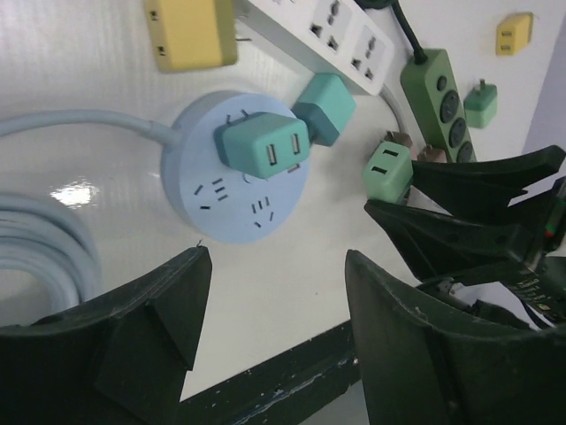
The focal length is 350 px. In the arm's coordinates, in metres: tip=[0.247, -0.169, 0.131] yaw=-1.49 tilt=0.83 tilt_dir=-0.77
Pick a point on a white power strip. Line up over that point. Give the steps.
White power strip: pixel (329, 35)
Going straight down, the gripper lands at: (185, 197)
Error right in the image ≈ 0.117 m
Error up in the image ≈ 0.099 m
Image right, in the arm's axes = (cos(yaw), sin(yaw)) = (cos(-1.49), sin(-1.49)) = (0.081, -0.997)
Image up, in the arm's axes = (-sin(yaw), cos(yaw)) = (0.997, 0.081)
Move = error right × image right + error up × image up = 0.117 × (0.081, -0.997) + 0.099 × (0.997, 0.081) = (0.108, -0.109) m
Goal = tip + move = (0.247, -0.169) + (0.108, -0.109) = (0.355, -0.278) m
Length of the move = √(0.108² + (-0.109)²) = 0.153 m
Lined up before the move (within 0.02 m)? 0.153 ≥ 0.02, so no
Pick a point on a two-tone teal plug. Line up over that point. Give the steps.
Two-tone teal plug: pixel (387, 173)
Going straight down, the gripper lands at: (185, 197)
Error right in the image ≈ 0.142 m
Error up in the image ≈ 0.004 m
Image right, in the arm's axes = (cos(yaw), sin(yaw)) = (cos(-1.49), sin(-1.49)) = (0.081, -0.997)
Image up, in the arm's axes = (-sin(yaw), cos(yaw)) = (0.997, 0.081)
Move = error right × image right + error up × image up = 0.142 × (0.081, -0.997) + 0.004 × (0.997, 0.081) = (0.015, -0.141) m
Goal = tip + move = (0.247, -0.169) + (0.015, -0.141) = (0.262, -0.310) m
Length of the move = √(0.015² + (-0.141)²) = 0.142 m
Lined up before the move (within 0.02 m)? 0.142 ≥ 0.02, so no
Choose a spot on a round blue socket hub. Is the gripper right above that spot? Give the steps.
Round blue socket hub: pixel (234, 207)
Going straight down, the gripper lands at: (185, 197)
Error right in the image ≈ 0.035 m
Error up in the image ≈ -0.015 m
Image right, in the arm's axes = (cos(yaw), sin(yaw)) = (cos(-1.49), sin(-1.49)) = (0.081, -0.997)
Image up, in the arm's axes = (-sin(yaw), cos(yaw)) = (0.997, 0.081)
Move = error right × image right + error up × image up = 0.035 × (0.081, -0.997) + (-0.015) × (0.997, 0.081) = (-0.012, -0.036) m
Goal = tip + move = (0.247, -0.169) + (-0.012, -0.036) = (0.235, -0.205) m
Length of the move = √((-0.012)² + (-0.036)²) = 0.038 m
Lined up (within 0.02 m)? 0.038 ≥ 0.02, so no
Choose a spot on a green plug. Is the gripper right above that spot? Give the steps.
Green plug: pixel (480, 104)
Going straight down, the gripper lands at: (185, 197)
Error right in the image ≈ 0.411 m
Error up in the image ≈ 0.041 m
Image right, in the arm's axes = (cos(yaw), sin(yaw)) = (cos(-1.49), sin(-1.49)) = (0.081, -0.997)
Image up, in the arm's axes = (-sin(yaw), cos(yaw)) = (0.997, 0.081)
Move = error right × image right + error up × image up = 0.411 × (0.081, -0.997) + 0.041 × (0.997, 0.081) = (0.074, -0.406) m
Goal = tip + move = (0.247, -0.169) + (0.074, -0.406) = (0.321, -0.575) m
Length of the move = √(0.074² + (-0.406)²) = 0.413 m
Lined up (within 0.02 m)? 0.413 ≥ 0.02, so no
